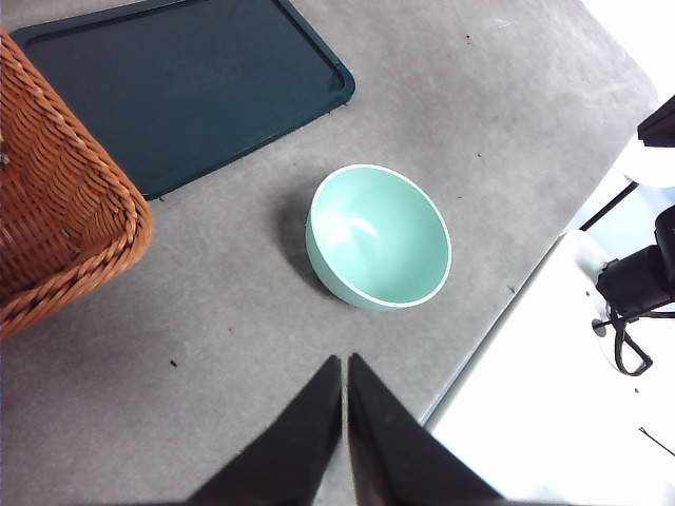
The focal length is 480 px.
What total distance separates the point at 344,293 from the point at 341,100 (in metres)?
0.219

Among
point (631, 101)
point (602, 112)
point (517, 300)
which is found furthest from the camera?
point (631, 101)

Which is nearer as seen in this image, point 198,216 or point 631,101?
point 198,216

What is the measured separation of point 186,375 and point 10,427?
0.096m

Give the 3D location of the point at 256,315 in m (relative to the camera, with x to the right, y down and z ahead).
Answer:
(-0.065, 0.045, 0.351)

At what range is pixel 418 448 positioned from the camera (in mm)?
79

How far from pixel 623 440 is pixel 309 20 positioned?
523mm

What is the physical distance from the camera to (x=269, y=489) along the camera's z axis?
2.73 inches

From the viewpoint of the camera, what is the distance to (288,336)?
35.5 cm

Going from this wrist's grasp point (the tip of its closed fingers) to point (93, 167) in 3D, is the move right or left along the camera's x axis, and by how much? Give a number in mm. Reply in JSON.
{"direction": "left", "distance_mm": 148}

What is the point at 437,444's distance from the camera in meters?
0.081

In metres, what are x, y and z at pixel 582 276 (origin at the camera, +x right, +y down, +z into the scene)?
(0.259, 0.025, 0.525)

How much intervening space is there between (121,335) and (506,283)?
0.346 m

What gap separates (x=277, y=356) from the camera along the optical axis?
0.344 m

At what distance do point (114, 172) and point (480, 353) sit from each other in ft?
1.056

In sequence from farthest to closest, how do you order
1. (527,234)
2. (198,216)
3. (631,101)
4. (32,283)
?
(631,101) → (527,234) → (198,216) → (32,283)

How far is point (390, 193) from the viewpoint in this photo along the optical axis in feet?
1.301

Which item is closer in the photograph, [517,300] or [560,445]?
[560,445]

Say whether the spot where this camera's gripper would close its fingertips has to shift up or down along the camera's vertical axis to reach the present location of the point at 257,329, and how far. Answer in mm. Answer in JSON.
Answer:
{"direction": "down", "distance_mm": 25}

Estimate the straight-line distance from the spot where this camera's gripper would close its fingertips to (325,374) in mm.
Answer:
15

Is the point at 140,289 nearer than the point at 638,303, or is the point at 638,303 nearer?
the point at 140,289

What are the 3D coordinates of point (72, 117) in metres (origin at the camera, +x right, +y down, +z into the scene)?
(-0.162, -0.081, 0.286)

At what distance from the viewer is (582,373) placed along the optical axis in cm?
46.3

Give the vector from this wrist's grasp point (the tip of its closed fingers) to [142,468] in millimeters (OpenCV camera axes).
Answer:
(-120, 96, 159)

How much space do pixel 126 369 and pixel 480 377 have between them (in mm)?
278

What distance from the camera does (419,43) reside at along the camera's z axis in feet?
1.914

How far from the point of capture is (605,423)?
44.9 cm
